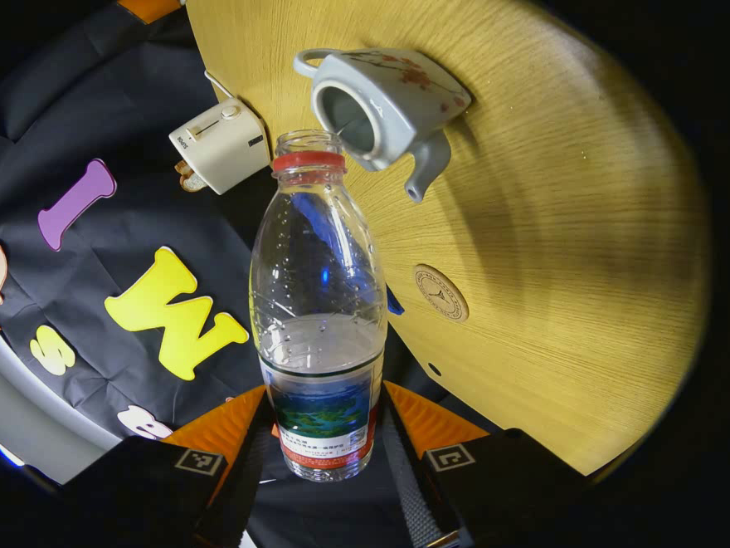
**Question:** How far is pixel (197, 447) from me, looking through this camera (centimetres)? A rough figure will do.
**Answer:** about 6 cm

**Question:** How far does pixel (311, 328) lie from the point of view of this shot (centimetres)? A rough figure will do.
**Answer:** about 8 cm

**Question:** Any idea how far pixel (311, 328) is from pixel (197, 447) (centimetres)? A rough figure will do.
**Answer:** about 7 cm

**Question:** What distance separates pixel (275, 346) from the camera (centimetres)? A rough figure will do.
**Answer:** about 8 cm

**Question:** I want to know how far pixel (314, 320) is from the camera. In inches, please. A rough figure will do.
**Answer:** about 3 in

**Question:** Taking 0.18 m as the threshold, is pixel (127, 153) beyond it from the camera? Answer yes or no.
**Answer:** yes

